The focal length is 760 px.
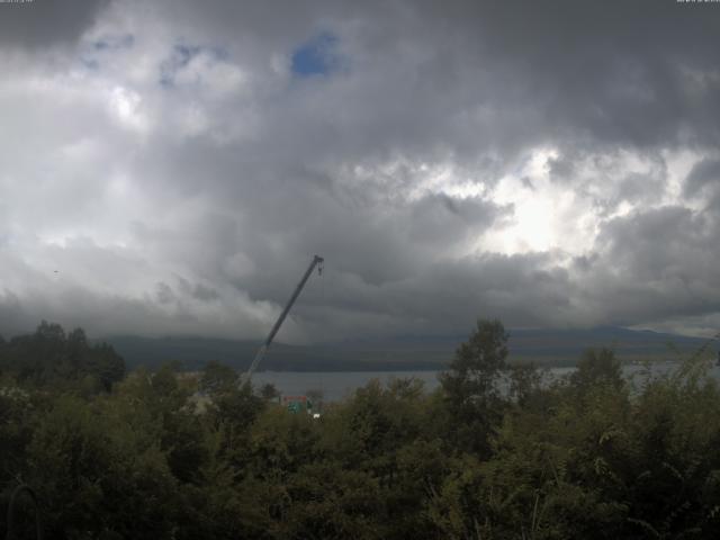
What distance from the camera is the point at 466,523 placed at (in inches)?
441

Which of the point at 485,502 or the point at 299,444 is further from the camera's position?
the point at 299,444

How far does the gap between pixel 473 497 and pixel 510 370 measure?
1788 cm

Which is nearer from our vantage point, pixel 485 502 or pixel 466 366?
pixel 485 502

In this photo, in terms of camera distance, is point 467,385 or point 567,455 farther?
point 467,385

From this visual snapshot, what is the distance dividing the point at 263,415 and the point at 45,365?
12.9 meters

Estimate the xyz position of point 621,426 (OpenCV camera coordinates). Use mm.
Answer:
(3851, 2311, 11133)

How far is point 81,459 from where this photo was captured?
10.8 m

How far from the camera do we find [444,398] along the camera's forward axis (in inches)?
1046

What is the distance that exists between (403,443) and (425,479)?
317 centimetres

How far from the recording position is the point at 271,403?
64.3ft

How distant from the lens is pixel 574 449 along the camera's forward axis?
11.3 meters

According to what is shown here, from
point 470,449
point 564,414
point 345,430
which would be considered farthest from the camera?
point 470,449

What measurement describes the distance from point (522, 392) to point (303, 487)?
47.6 ft

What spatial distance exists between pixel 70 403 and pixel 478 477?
6.34 meters

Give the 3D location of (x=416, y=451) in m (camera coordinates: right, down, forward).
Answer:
(0.99, 3.17, 13.20)

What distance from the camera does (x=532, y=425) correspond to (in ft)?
44.9

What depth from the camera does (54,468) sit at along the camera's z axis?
10.4 m

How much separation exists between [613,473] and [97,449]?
7488 millimetres

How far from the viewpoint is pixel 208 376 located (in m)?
19.9

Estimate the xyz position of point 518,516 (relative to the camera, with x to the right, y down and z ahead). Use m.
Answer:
(2.23, 3.49, 10.69)

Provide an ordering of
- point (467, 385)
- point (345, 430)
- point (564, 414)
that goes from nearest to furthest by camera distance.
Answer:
point (564, 414), point (345, 430), point (467, 385)

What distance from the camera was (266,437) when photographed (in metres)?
16.7
